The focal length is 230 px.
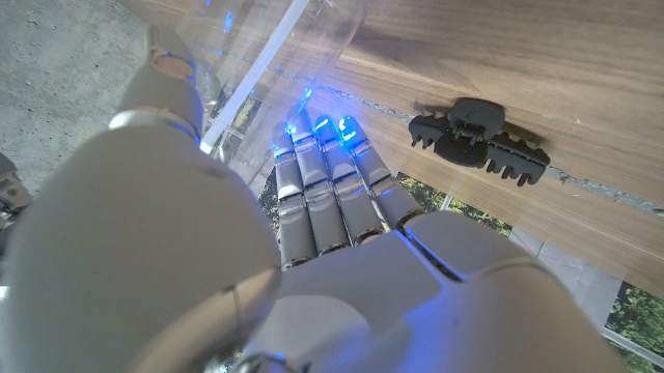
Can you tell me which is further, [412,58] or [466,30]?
[412,58]

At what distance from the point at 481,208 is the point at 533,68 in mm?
342

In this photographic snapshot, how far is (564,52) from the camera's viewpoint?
0.112m

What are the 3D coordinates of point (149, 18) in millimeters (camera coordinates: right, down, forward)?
(-403, -365, 529)

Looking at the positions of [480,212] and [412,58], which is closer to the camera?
[412,58]

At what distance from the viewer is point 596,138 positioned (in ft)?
0.479

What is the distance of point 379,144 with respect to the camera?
41.8 centimetres

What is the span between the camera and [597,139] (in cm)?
14.6

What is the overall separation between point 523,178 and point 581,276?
1.161ft

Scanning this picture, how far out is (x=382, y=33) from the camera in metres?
0.168

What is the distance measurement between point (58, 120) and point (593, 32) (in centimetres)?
93.1

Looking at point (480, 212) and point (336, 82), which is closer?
point (336, 82)

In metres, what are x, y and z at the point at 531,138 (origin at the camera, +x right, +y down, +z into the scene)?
(0.158, -0.038, 0.179)

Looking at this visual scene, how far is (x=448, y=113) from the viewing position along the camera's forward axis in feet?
0.691

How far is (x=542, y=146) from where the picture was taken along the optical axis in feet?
0.589

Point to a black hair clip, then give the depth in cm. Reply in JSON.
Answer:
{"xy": [479, 139], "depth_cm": 17.3}

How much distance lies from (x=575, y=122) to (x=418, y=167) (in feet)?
0.872

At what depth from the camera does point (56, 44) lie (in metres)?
0.531
